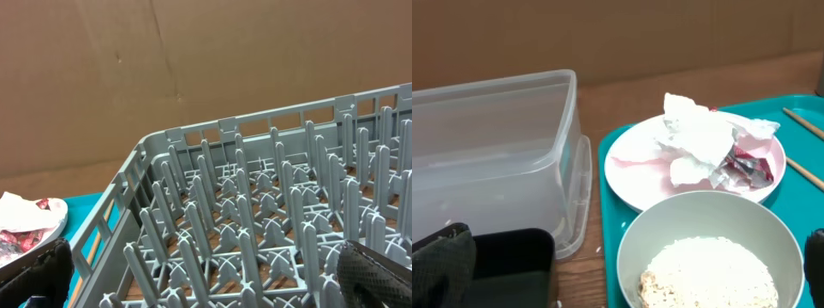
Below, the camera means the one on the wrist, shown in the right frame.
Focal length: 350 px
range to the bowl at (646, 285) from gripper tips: 7 in.
